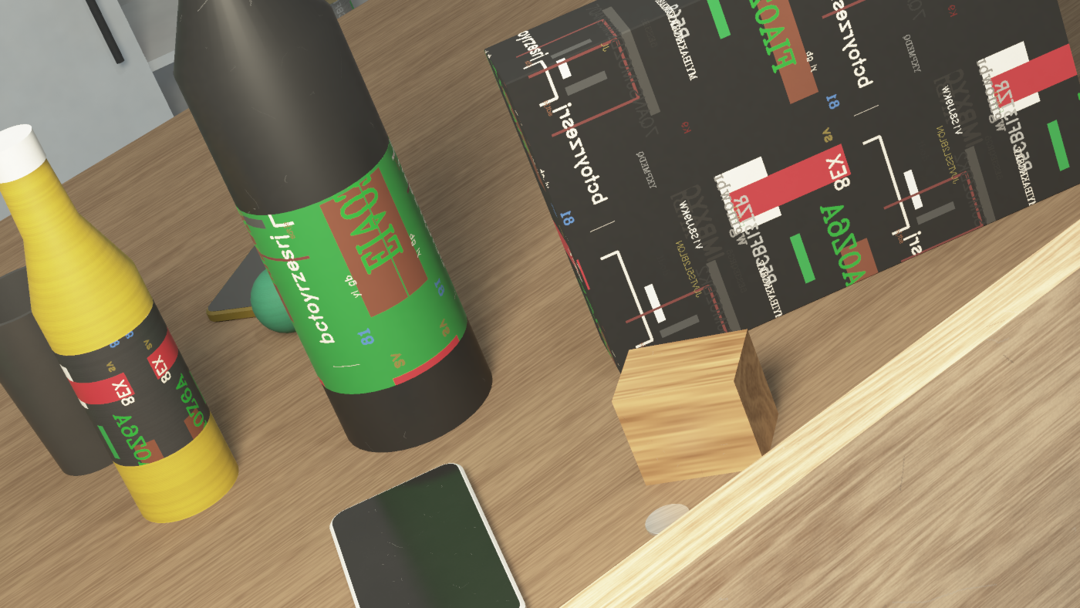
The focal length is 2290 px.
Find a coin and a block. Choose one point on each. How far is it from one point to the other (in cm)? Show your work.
Coin: pixel (664, 518), depth: about 109.9 cm
Block: pixel (695, 407), depth: about 109.8 cm
Gap across the image: about 5.5 cm
Depth gap = 109.9 - 109.8 = 0.1 cm
Total distance = sqrt(gap across the image^2 + depth gap^2) = sqrt(5.5^2 + 0.1^2) = 5.5 cm
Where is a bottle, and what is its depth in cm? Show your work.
Position in the image: (113, 345)
Edges: (51, 348), (149, 295)
Size in pixels = sqrt((149 - 51)^2 + (348 - 295)^2) = 111 px
Real size: about 5.9 cm
Distance = focal length * real size / size in pixels = 2290 * 5.9 / 111 = 121.7 cm
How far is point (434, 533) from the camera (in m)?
1.147
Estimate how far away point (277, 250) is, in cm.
119.0
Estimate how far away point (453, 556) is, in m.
1.123
